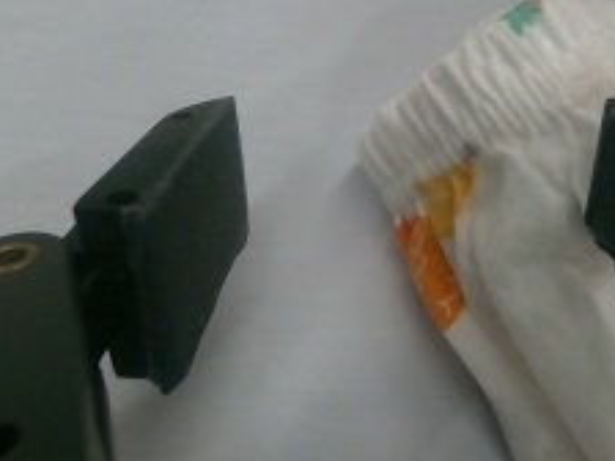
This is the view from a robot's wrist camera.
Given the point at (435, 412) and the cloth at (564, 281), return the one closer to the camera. cloth at (564, 281)
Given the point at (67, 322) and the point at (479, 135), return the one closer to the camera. point at (67, 322)
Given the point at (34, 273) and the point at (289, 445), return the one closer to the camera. point at (34, 273)
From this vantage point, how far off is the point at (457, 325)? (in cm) 11.2
